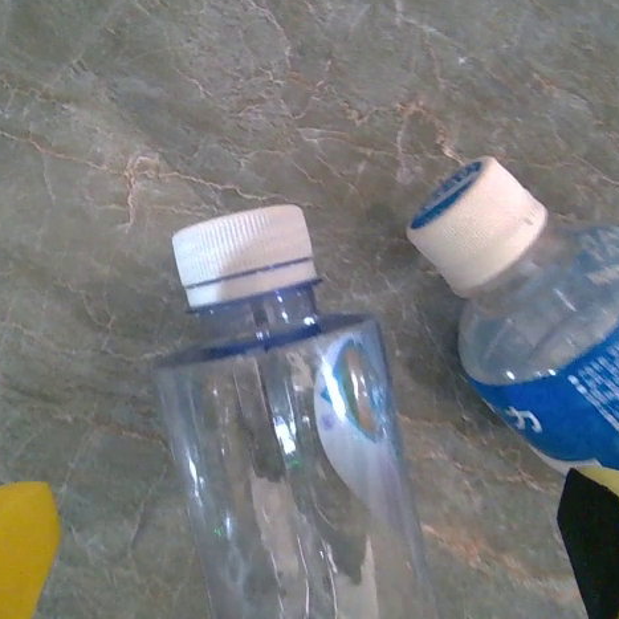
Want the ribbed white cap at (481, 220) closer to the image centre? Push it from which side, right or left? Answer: right
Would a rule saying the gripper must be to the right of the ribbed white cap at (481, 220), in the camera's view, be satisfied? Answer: no
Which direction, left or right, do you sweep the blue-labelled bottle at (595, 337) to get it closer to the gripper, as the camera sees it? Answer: left
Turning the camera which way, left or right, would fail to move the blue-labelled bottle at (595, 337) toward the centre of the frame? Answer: left
